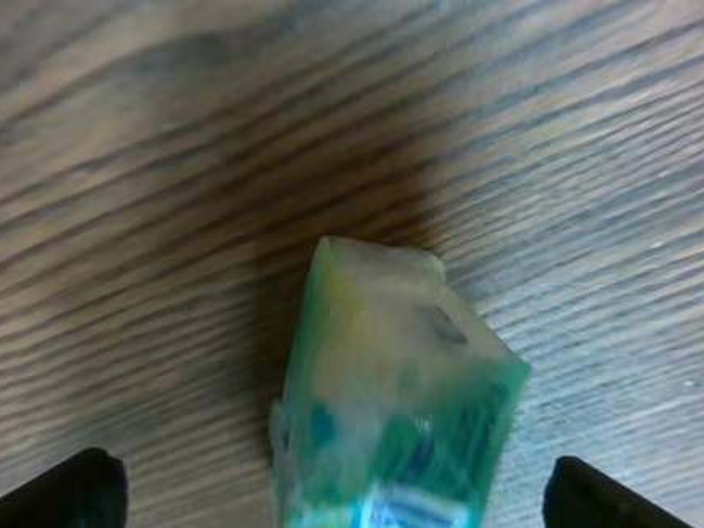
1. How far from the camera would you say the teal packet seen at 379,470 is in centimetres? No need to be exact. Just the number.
7
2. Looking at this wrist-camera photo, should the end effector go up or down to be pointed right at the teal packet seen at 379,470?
up
